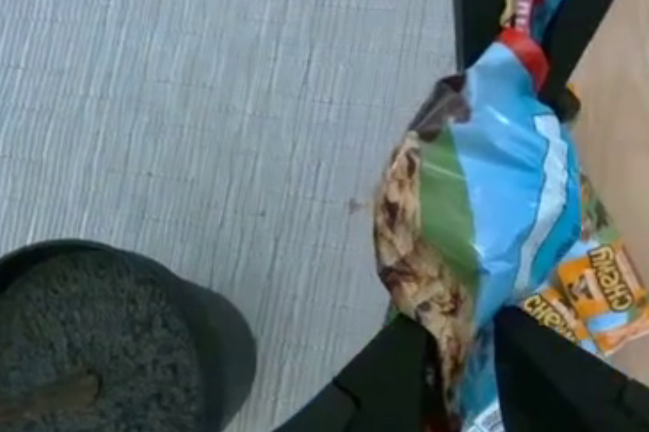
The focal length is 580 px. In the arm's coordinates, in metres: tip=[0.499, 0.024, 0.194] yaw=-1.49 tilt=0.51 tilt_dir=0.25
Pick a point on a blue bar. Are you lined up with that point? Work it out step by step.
Blue bar: pixel (505, 191)
Going straight down, the gripper lands at: (454, 324)
Gap right in the picture ≈ 0.008 m
Gap up in the picture ≈ 0.019 m
Picture right, in the arm's axes = (cos(yaw), sin(yaw)) = (cos(-1.49), sin(-1.49)) = (0.081, -0.997)
Picture up, in the arm's axes = (-sin(yaw), cos(yaw)) = (0.997, 0.081)
Move = gap right × picture right + gap up × picture up = 0.008 × (0.081, -0.997) + 0.019 × (0.997, 0.081) = (0.020, -0.006) m
Target = tip + move = (0.499, 0.024) + (0.020, -0.006) = (0.519, 0.018) m
Length of the move = √(0.020² + (-0.006)²) = 0.021 m
Lined up (within 0.02 m)? 0.021 ≥ 0.02, so no
